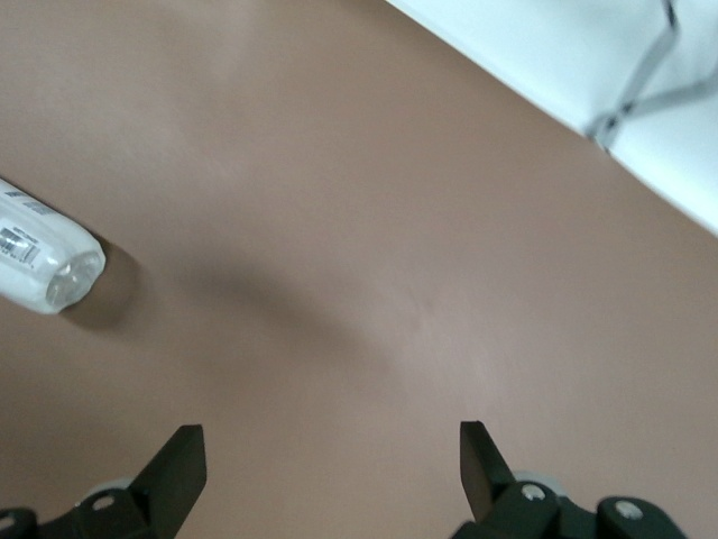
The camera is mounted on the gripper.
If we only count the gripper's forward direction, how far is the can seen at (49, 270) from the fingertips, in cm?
16.1
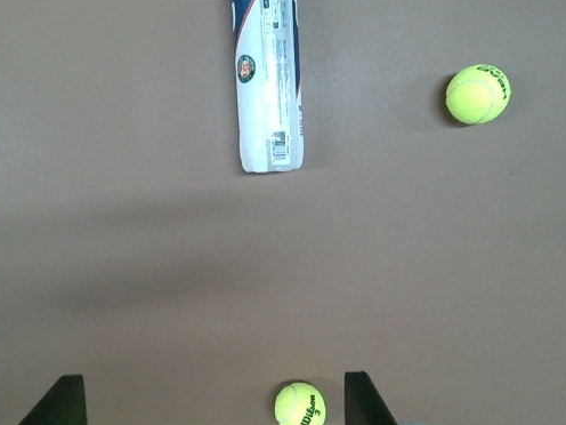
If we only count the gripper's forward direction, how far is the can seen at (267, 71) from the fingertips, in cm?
32.9
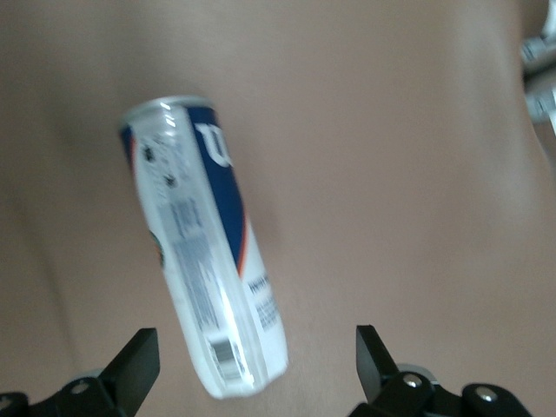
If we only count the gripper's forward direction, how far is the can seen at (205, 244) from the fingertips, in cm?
4.6
